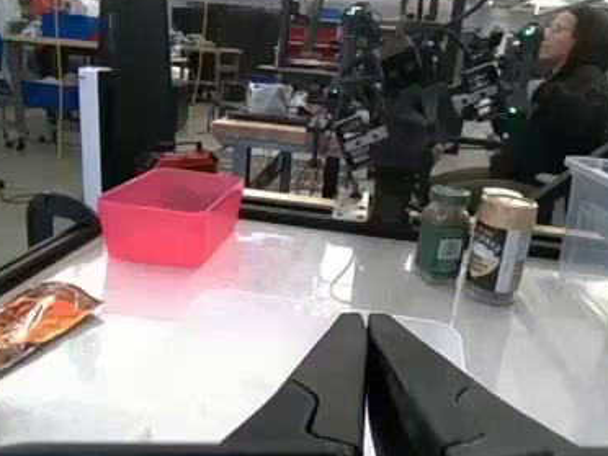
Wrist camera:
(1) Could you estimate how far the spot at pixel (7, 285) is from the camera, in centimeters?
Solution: 52.1
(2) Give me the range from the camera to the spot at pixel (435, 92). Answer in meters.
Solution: 0.557
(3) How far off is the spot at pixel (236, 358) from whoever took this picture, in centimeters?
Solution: 43.3
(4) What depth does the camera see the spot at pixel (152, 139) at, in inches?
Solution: 132.2
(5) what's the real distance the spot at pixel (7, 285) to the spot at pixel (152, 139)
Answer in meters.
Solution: 2.972
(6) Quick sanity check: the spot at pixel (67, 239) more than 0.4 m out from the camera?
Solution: Yes
